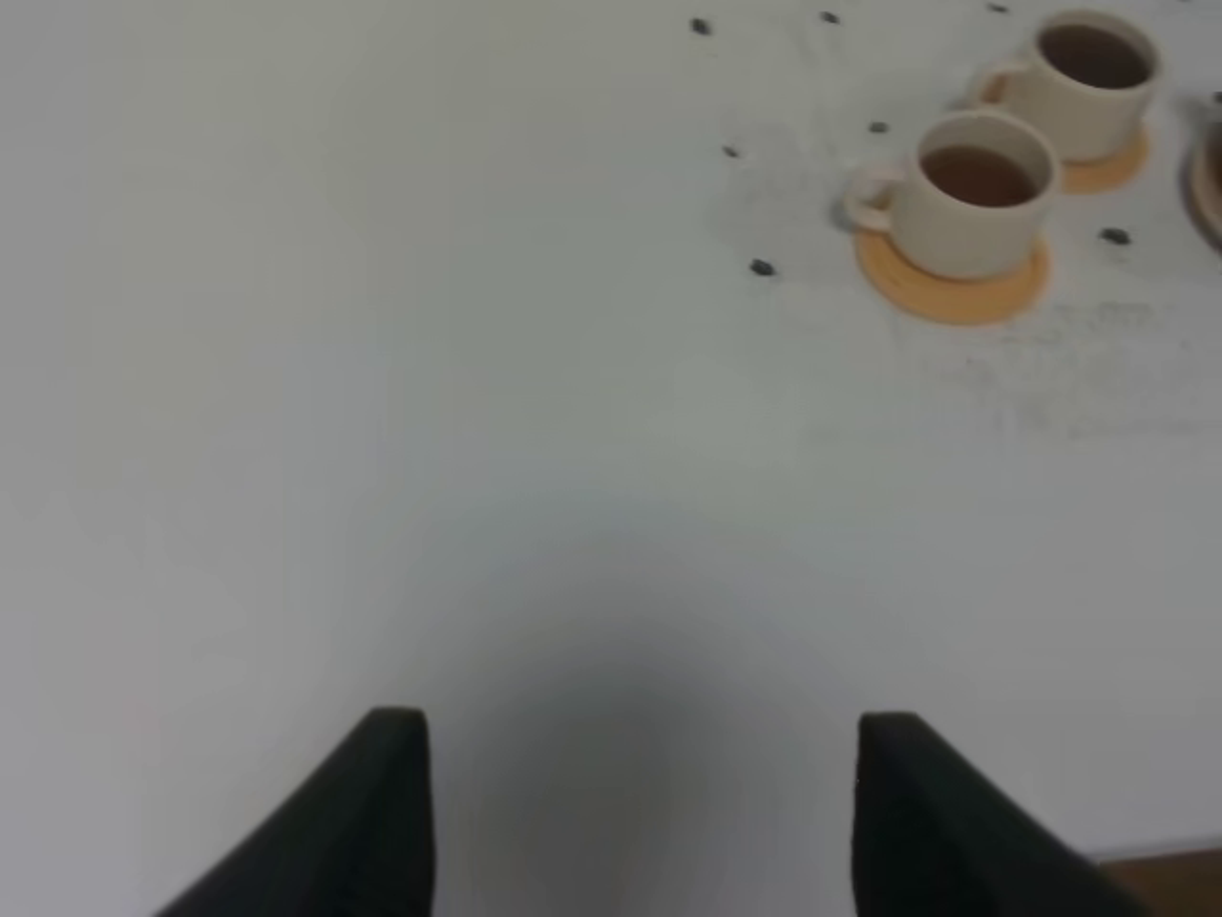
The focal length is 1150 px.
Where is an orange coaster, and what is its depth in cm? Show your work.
Pixel: (923, 295)
Edge pixels: (867, 276), (1043, 285)
Span in pixels = sqrt((1043 - 867)^2 + (285 - 276)^2) = 176 px
True span: about 6.7 cm
Depth = focal length * true span / span in pixels = 1150 * 6.7 / 176 = 43.8 cm
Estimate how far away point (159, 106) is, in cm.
46.6
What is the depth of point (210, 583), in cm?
35.7
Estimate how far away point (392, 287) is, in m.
0.424
